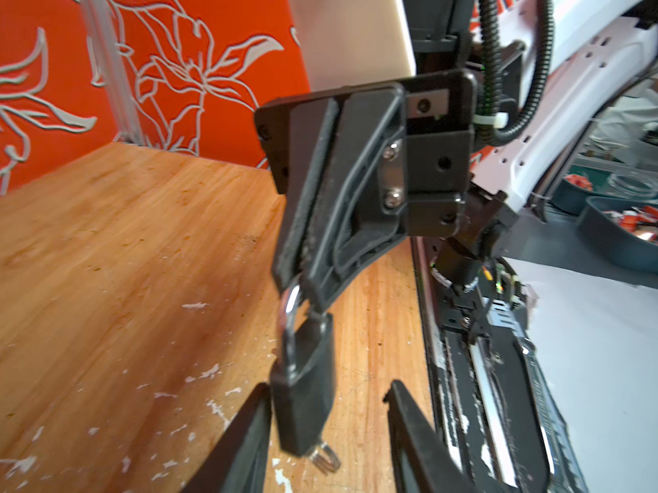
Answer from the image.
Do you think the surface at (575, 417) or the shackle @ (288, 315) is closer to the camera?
The shackle @ (288, 315).
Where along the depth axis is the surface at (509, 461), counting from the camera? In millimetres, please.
About 271 mm from the camera.
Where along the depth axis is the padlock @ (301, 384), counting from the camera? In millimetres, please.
80 mm.
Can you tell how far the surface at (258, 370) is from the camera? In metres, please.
I'd say 0.304 m.
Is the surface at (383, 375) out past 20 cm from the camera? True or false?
true
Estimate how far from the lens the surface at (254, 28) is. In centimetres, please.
55.2 cm from the camera.
